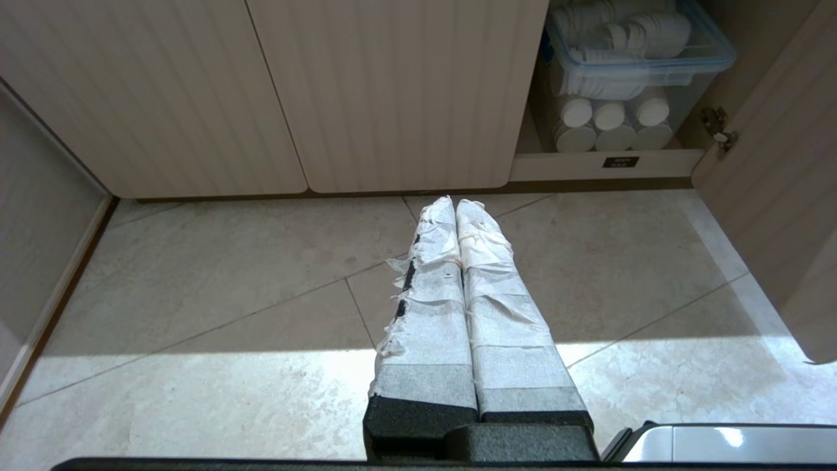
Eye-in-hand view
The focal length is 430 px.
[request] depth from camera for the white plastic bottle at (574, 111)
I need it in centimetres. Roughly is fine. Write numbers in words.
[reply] Eighty-four centimetres.
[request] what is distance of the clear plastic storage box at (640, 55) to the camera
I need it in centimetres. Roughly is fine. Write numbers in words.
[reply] Eighty-two centimetres.
